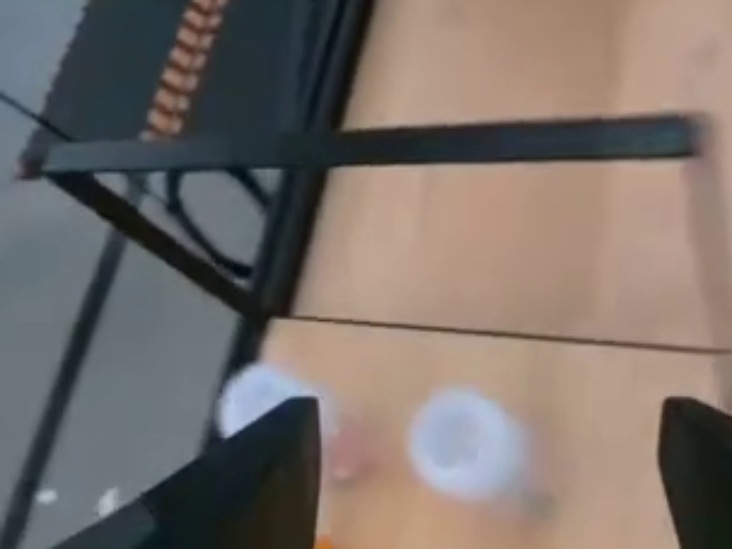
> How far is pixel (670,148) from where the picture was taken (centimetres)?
15.0 cm, roughly.
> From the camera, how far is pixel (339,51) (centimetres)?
Around 45.4 cm.
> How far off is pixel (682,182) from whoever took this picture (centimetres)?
Maybe 34.0 cm.
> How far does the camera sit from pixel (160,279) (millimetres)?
The depth is 1661 mm.
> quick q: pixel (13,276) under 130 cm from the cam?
No.
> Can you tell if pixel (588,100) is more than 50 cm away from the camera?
No.
